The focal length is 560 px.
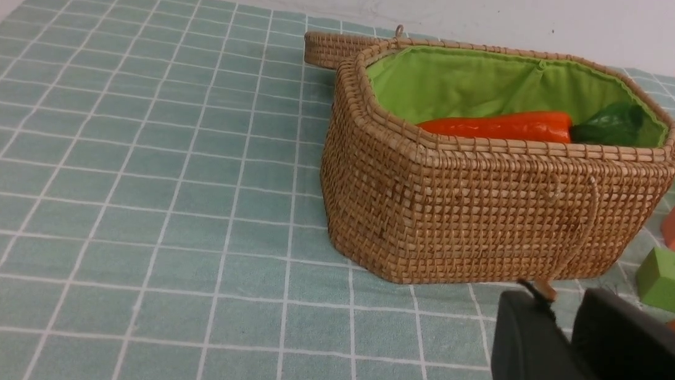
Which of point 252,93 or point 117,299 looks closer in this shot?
point 117,299

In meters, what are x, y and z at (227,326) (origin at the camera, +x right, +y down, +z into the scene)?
(-0.073, 0.091, 0.372)

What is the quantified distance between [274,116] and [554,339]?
511 millimetres

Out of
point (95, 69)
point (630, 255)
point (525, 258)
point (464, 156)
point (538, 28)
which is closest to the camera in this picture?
point (464, 156)

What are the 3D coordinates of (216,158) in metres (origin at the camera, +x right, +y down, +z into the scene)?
(-0.111, -0.029, 0.512)

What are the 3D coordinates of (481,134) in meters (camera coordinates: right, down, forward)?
(0.121, -0.047, 0.467)

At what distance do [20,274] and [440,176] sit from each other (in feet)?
0.936

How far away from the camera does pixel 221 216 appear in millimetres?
452

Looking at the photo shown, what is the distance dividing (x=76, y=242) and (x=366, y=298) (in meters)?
0.214

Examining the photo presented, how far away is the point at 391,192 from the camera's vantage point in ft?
1.236

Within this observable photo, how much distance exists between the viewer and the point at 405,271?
0.415 metres

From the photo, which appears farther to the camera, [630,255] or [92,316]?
[630,255]

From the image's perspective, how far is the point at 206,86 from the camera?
60.9 centimetres

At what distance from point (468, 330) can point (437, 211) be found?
0.098 m

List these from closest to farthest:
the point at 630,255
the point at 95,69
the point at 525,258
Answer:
the point at 525,258 → the point at 630,255 → the point at 95,69

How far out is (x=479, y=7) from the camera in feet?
2.582

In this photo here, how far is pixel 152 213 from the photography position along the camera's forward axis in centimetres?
44.2

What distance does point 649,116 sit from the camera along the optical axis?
441 millimetres

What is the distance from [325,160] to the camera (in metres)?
0.479

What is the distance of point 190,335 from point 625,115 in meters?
0.378

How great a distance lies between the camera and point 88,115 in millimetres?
527

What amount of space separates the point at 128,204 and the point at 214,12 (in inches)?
15.97

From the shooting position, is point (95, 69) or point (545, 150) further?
point (95, 69)
